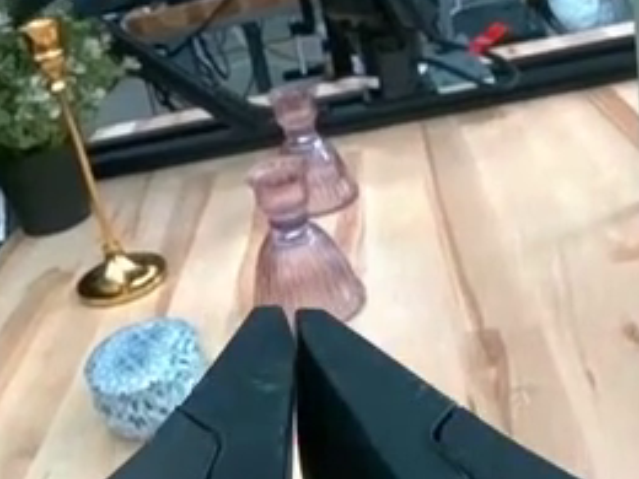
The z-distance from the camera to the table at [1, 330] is 54 cm.
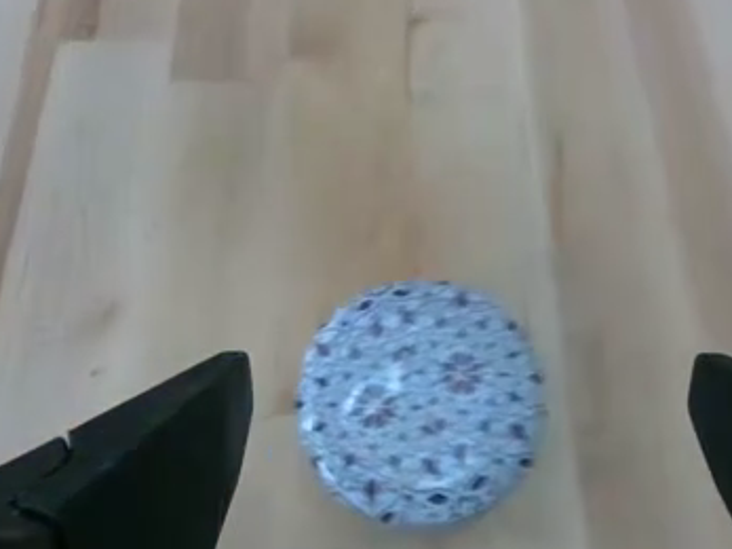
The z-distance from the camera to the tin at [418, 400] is 16 cm.
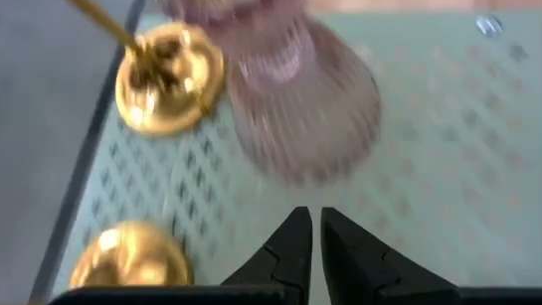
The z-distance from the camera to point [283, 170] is 14 cm.
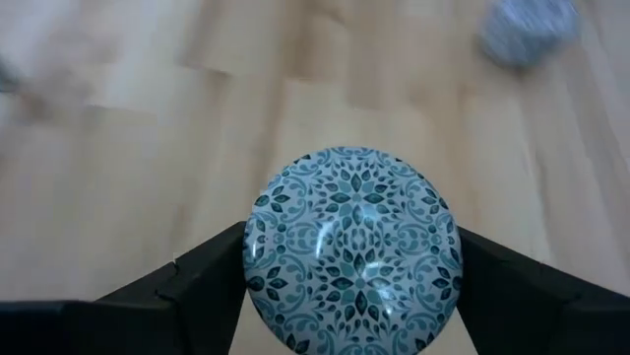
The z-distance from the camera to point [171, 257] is 18 cm.
